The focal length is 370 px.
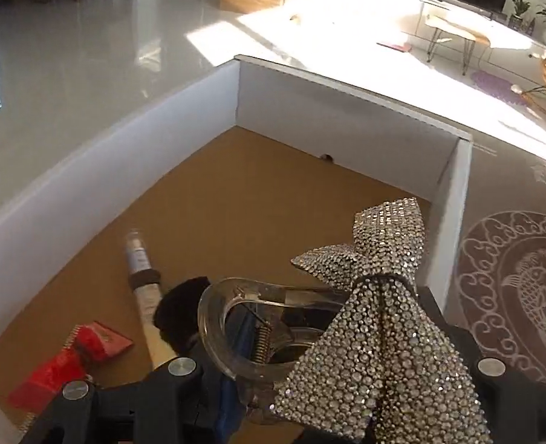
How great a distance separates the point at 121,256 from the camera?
37.2 cm

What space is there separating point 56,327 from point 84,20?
3.53m

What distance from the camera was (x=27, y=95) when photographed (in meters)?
1.89

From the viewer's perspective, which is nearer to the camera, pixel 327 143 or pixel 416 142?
pixel 416 142

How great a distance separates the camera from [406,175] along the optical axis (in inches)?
17.88

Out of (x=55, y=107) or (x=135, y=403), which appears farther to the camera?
(x=55, y=107)

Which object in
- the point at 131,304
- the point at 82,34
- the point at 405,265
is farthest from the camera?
the point at 82,34

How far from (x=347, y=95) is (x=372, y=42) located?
2.50 meters

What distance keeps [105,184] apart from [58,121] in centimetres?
173.7

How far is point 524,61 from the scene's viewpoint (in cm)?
211.5

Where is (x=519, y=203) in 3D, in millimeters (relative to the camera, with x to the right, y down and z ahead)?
(368, -24, 472)

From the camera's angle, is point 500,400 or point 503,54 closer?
point 500,400

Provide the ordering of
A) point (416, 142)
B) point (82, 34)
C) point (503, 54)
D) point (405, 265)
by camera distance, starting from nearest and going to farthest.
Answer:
point (405, 265) < point (416, 142) < point (503, 54) < point (82, 34)

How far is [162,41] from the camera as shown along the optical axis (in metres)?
2.36

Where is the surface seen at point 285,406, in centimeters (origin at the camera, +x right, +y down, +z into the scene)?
(0.1, 3.9, 7.2)

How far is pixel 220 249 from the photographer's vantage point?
389mm

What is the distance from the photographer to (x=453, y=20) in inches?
85.72

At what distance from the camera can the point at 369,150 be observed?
46.3 centimetres

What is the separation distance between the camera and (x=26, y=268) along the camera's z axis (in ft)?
0.99

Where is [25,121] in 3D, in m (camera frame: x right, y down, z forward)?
(-1.427, -0.522, 1.707)

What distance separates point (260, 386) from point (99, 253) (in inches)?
13.33

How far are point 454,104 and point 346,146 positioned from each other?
1814mm

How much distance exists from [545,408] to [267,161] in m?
0.46
